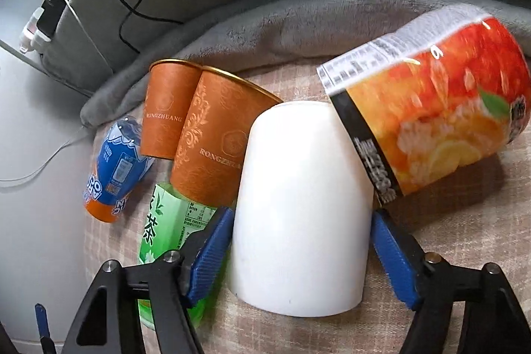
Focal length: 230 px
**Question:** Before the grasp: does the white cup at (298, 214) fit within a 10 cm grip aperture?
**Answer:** yes

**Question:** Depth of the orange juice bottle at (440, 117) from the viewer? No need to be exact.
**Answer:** About 8 cm.

